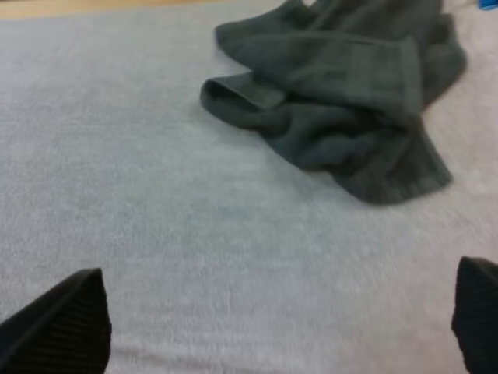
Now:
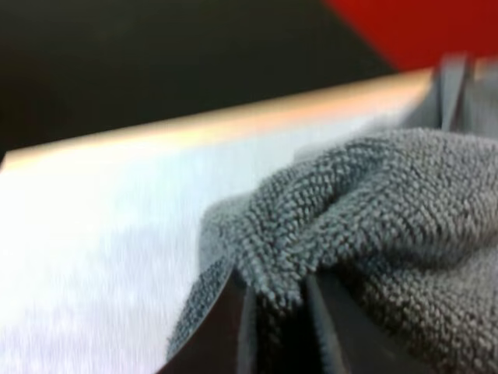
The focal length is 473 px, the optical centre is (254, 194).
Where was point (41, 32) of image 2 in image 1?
out of view
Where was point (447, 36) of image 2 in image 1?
out of view
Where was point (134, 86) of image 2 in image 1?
out of view
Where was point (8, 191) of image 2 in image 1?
out of view
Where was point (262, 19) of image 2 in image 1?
out of view
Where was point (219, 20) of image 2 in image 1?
out of view
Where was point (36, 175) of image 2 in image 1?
out of view
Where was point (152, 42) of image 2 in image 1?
out of view
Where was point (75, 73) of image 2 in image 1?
out of view
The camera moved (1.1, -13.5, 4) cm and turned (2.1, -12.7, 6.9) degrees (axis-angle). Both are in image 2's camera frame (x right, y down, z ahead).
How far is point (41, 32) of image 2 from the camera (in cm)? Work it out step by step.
In image 1: out of view, so can't triangulate
Depth by eye ≈ 96.0 cm
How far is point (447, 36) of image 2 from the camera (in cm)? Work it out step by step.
In image 1: out of view, so can't triangulate
Depth by eye ≈ 77.2 cm
